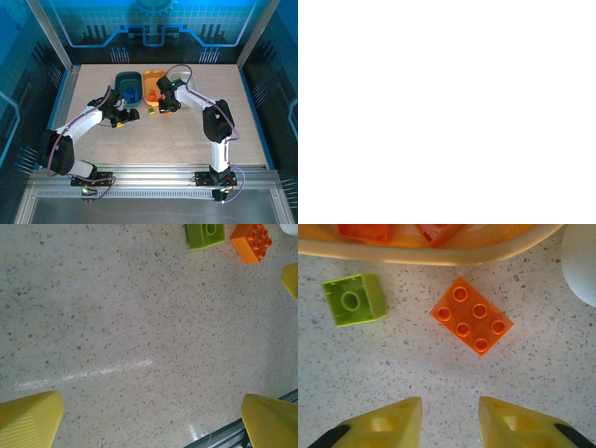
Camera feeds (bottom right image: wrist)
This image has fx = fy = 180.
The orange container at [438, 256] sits 3 inches from the camera.
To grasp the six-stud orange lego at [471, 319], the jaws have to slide right.
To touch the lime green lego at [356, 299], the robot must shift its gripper 3 inches to the left, 2 inches up and 2 inches forward.
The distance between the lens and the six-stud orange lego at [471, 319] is 5 inches.
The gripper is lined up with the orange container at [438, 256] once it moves 0 inches to the left and 3 inches up.
